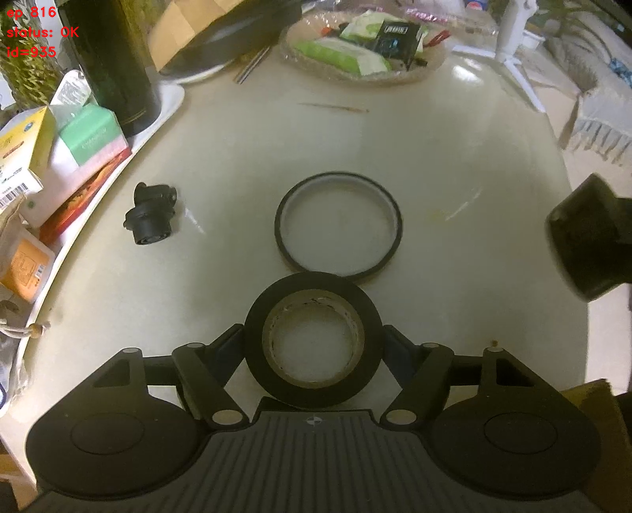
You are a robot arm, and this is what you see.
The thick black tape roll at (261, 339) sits 141 mm from the camera.
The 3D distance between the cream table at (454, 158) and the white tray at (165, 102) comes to 323 mm.
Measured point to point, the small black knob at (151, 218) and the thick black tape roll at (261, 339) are 118 mm apart.
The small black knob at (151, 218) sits 182 mm from the camera.
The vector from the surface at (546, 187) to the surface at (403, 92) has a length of 189 mm.
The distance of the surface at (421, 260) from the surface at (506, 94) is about 327 mm.
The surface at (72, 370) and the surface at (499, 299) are 327 mm apart.
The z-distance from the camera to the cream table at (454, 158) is 236 mm.
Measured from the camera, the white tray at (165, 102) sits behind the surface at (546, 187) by 56 mm.
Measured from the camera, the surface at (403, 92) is 282 mm away.
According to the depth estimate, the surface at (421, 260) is 193 mm from the camera.
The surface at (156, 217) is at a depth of 185 mm.
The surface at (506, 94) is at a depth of 298 mm.
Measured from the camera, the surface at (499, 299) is 177 mm away.
